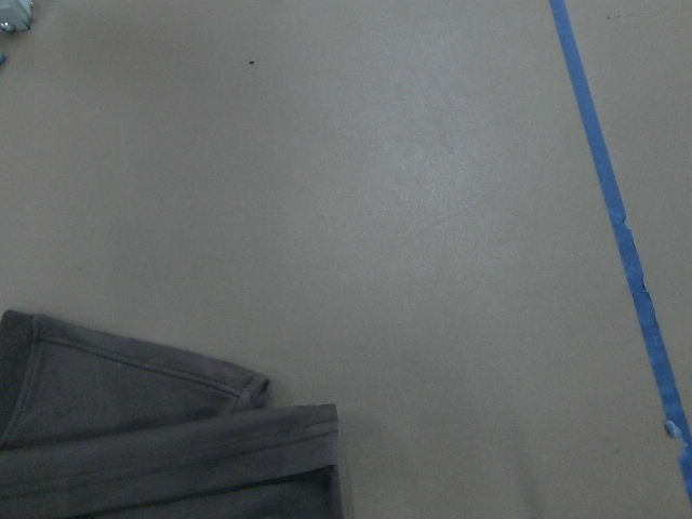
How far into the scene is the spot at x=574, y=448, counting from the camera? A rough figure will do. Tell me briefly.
Somewhere near 26cm.
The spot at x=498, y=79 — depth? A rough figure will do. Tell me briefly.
Estimated at 33cm.
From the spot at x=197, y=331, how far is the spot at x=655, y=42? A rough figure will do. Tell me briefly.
Approximately 35cm.
